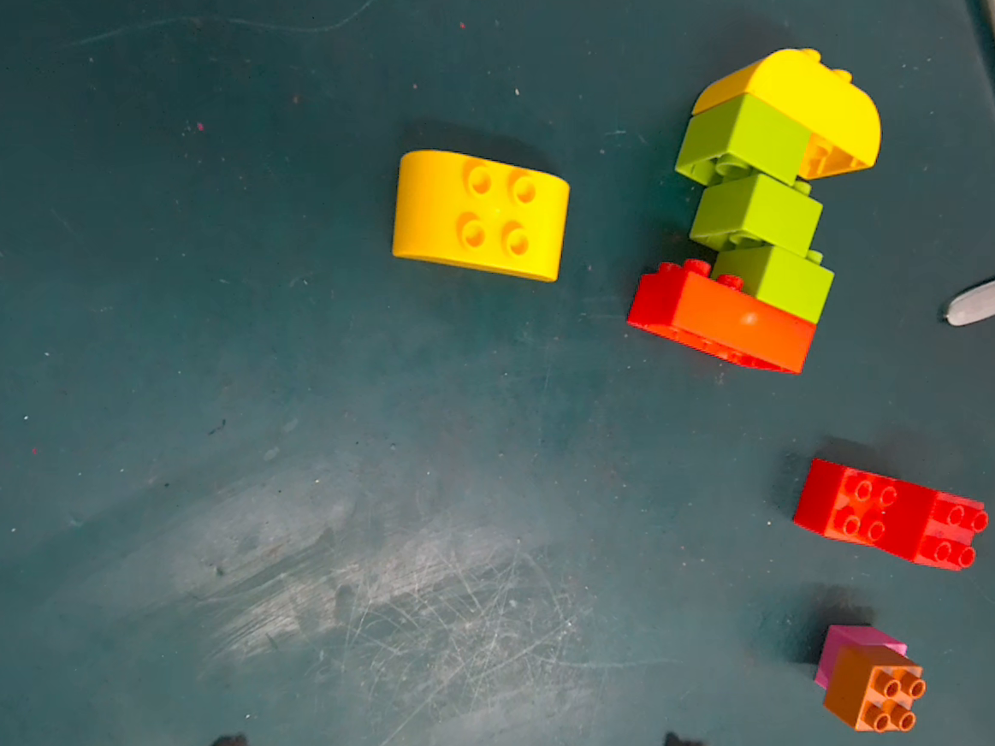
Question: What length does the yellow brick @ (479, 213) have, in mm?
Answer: 59 millimetres

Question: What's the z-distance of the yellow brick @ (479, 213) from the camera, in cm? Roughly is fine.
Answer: 19 centimetres

